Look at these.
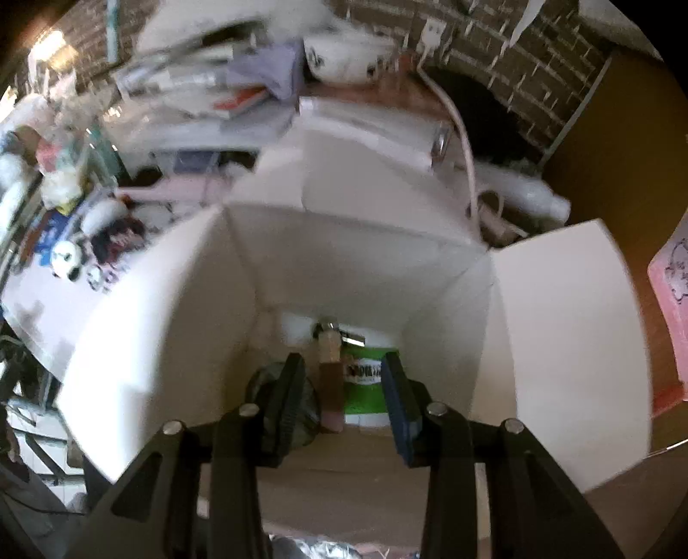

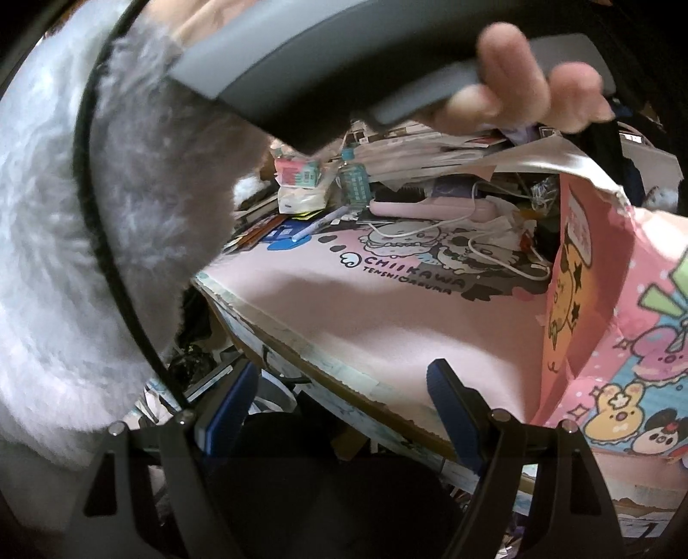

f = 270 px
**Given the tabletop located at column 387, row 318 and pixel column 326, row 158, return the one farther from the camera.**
Pixel column 326, row 158, by depth.

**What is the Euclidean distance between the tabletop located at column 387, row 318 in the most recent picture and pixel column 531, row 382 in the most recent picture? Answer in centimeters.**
They're about 13.0 centimeters apart.

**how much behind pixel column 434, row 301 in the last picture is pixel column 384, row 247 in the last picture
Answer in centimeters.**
by 10.2 centimeters

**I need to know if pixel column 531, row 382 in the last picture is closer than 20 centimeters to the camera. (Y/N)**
Y

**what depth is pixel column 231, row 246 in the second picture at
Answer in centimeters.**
It's about 44.8 centimeters away.

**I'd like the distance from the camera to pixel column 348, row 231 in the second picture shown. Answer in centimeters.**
Close to 39.3 centimeters.

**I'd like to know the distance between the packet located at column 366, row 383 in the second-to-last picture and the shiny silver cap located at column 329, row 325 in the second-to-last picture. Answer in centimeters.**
About 6.3 centimeters apart.

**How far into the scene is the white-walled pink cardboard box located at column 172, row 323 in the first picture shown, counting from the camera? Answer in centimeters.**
It's roughly 9.7 centimeters from the lens.

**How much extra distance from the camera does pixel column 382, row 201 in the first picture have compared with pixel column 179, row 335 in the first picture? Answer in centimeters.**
That's about 3.1 centimeters.

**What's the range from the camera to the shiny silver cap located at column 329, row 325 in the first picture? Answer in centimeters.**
Its depth is about 23.9 centimeters.

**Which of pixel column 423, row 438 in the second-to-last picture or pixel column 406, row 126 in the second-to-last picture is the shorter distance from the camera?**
Pixel column 423, row 438 in the second-to-last picture sits closer.

